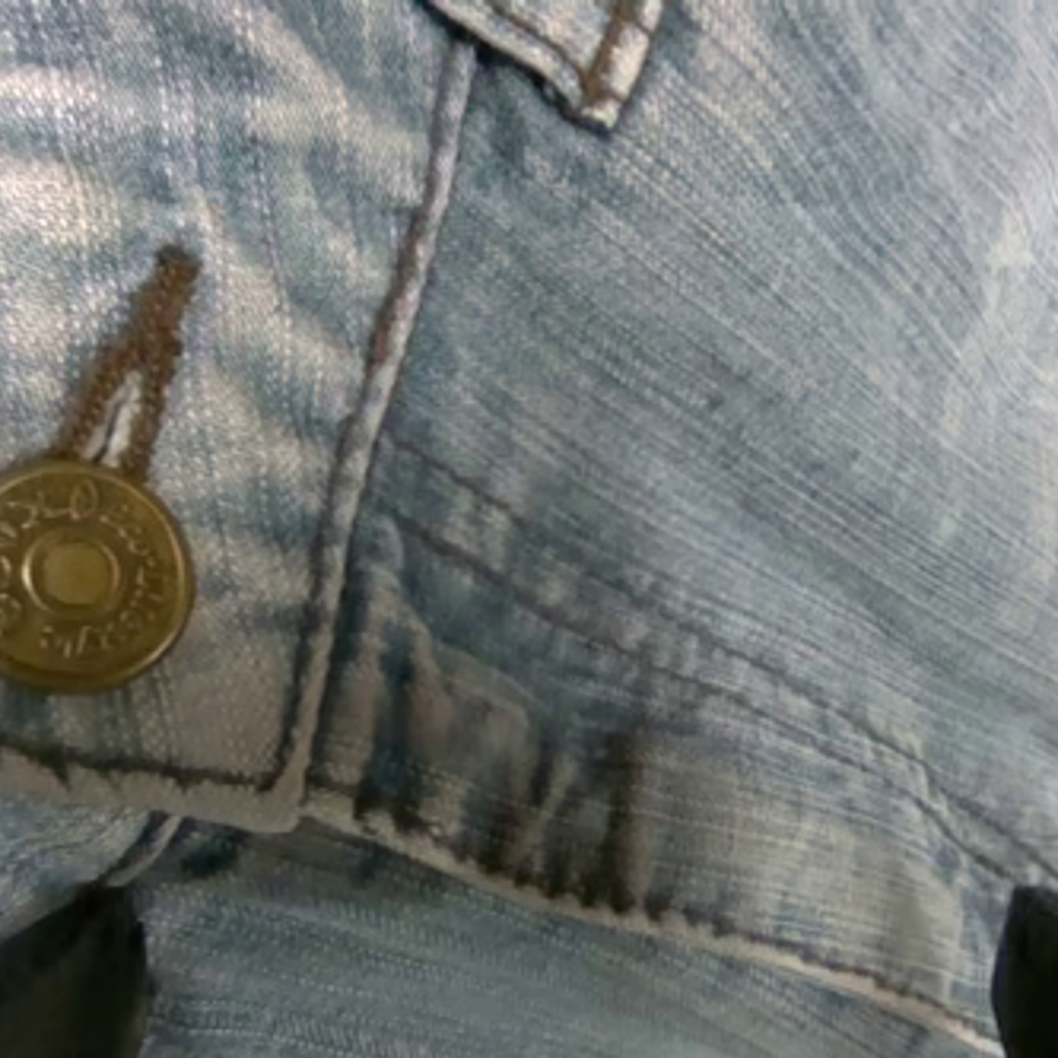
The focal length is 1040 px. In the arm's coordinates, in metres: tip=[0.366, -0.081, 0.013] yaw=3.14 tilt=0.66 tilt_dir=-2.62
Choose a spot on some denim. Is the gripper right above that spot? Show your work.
Denim: pixel (875, 459)
Going straight down, the gripper lands at: (439, 844)
Gap right in the picture ≈ 0.074 m
Gap up in the picture ≈ 0.043 m
Picture right, in the arm's axes = (cos(yaw), sin(yaw)) = (cos(3.14), sin(3.14)) = (-1.000, 0.002)
Picture up, in the arm's axes = (-sin(yaw), cos(yaw)) = (-0.002, -1.000)
Move = gap right × picture right + gap up × picture up = 0.074 × (-1.000, 0.002) + 0.043 × (-0.002, -1.000) = (-0.074, -0.043) m
Target = tip + move = (0.366, -0.081) + (-0.074, -0.043) = (0.292, -0.124) m
Distance to move = √((-0.074)² + (-0.043)²) = 0.086 m
Lined up (within 0.02 m)? 0.086 ≥ 0.02, so no
